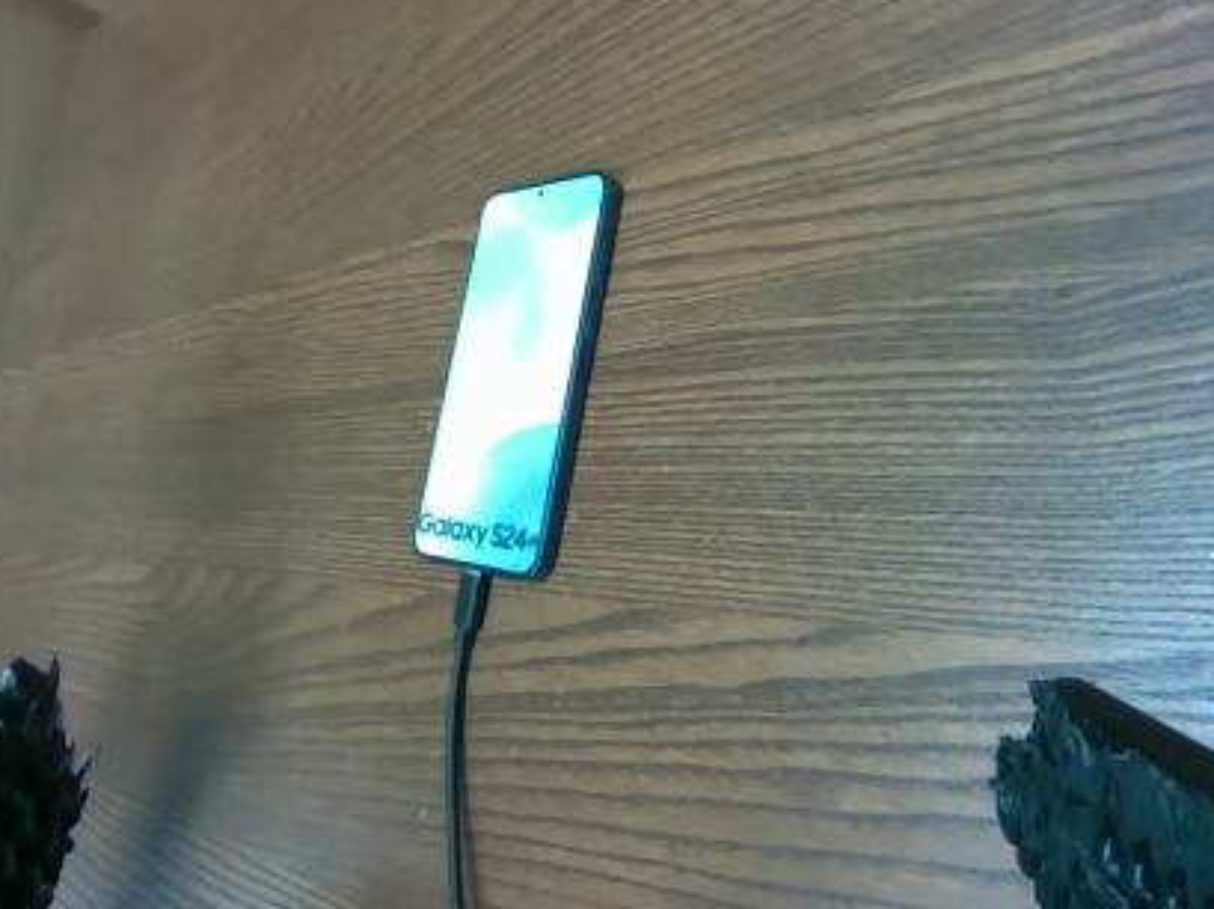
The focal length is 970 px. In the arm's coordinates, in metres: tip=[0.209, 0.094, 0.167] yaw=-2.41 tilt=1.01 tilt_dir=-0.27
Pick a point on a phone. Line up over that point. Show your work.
Phone: pixel (550, 221)
Spot straight below the gripper: (1073, 736)
Offset right in the image ≈ -0.162 m
Offset up in the image ≈ 0.192 m
Image right, in the arm's axes = (cos(yaw), sin(yaw)) = (cos(-2.41), sin(-2.41)) = (-0.744, -0.668)
Image up, in the arm's axes = (-sin(yaw), cos(yaw)) = (0.668, -0.744)
Move = offset right · image right + offset up · image up = -0.162 · (-0.744, -0.668) + 0.192 · (0.668, -0.744) = (0.249, -0.035) m
New position = tip + move = (0.209, 0.094) + (0.249, -0.035) = (0.458, 0.059) m
Distance to move = √(0.249² + (-0.035)²) = 0.251 m
Lined up already (within 0.02 m)? 0.251 ≥ 0.02, so no
